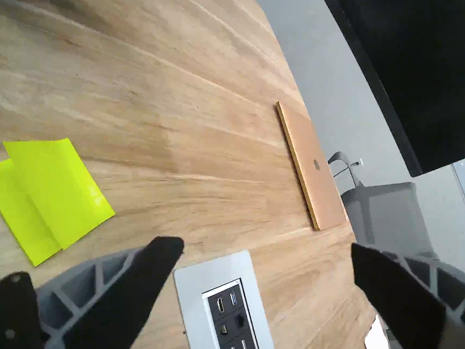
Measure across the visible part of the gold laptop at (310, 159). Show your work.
True span ~ 30.2 cm
Endpoints: (295, 111), (331, 226)
Span in pixels = sqrt((331 - 295)**2 + (226 - 111)**2) = 121 px
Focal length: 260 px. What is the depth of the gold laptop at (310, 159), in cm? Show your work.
Depth = focal length * true span / span in pixels = 260 * 30.2 / 121 = 64.9 cm
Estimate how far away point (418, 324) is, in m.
0.069
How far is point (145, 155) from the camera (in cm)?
27.0
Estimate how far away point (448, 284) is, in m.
0.068
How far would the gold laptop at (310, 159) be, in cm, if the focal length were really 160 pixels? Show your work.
Depth = focal length * true span / span in pixels = 160 * 30.2 / 121 = 39.9 cm
